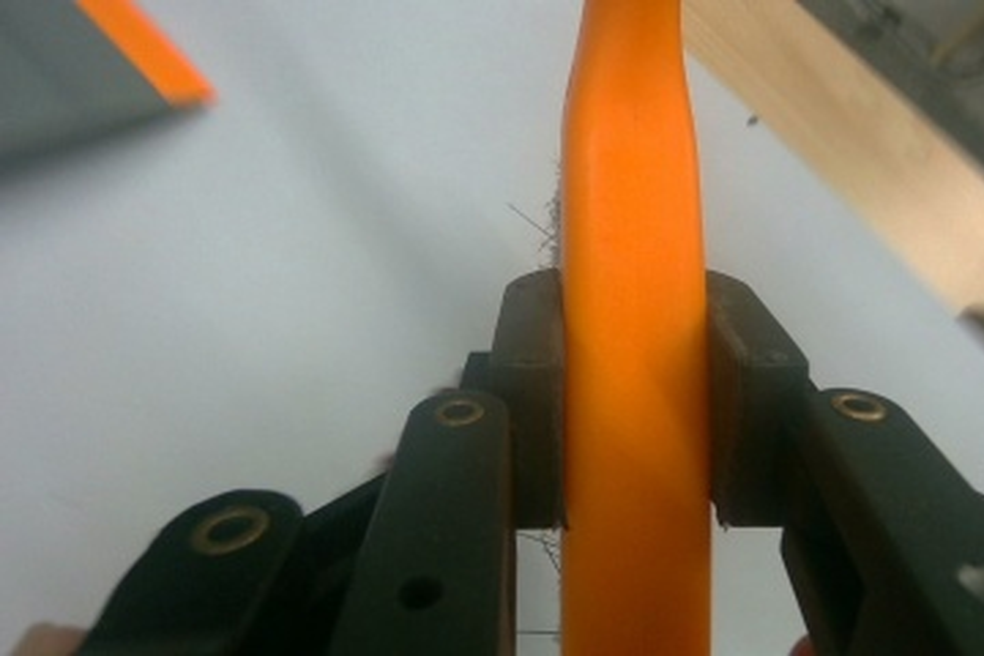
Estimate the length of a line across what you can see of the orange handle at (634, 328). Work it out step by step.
Real size ≈ 2.0 cm
Opposite edges: (567, 328), (703, 328)
Size in pixels = 703 − 567 = 136 px
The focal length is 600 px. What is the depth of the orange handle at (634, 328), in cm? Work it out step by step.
Depth = focal length × real size / size in pixels = 600 × 2.0 / 136 = 8.8 cm
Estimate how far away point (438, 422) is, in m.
0.071
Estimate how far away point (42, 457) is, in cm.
17.3
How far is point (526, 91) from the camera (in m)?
0.248
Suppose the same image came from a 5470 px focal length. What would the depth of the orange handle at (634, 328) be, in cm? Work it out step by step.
Depth = focal length × real size / size in pixels = 5470 × 2.0 / 136 = 80.4 cm
